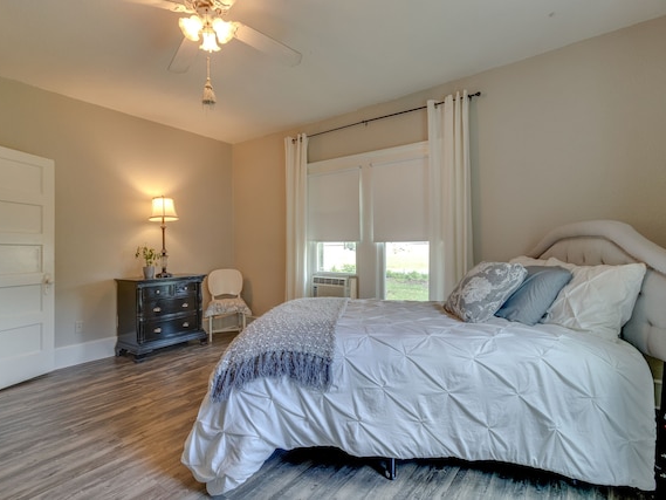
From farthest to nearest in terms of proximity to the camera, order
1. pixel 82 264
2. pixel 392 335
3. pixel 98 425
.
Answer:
pixel 82 264 → pixel 98 425 → pixel 392 335

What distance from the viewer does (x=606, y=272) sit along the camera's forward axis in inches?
73.9

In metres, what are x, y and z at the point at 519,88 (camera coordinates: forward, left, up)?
(2.90, -1.52, 1.32)

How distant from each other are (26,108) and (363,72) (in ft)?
10.2

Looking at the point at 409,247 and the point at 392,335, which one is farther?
the point at 409,247

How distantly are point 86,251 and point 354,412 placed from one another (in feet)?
10.9

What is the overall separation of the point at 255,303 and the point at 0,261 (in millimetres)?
2676

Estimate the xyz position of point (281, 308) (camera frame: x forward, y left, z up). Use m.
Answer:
(2.29, 0.35, -0.39)

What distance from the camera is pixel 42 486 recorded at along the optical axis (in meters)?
1.64

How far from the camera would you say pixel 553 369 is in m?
1.54

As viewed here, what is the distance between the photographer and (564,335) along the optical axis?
1.70m

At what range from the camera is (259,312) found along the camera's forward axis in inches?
186

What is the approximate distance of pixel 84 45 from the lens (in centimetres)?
247

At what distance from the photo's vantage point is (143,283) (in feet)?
11.5

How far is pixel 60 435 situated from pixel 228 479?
1343 millimetres

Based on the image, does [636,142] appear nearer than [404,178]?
Yes

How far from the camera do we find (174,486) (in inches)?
65.4

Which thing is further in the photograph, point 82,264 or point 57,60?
point 82,264

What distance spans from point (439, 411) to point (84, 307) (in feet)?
11.8

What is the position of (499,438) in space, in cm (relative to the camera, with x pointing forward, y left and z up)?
(158, -74, -84)

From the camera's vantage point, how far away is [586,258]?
233cm

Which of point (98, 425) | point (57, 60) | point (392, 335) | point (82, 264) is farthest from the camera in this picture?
point (82, 264)

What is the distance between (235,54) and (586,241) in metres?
2.83
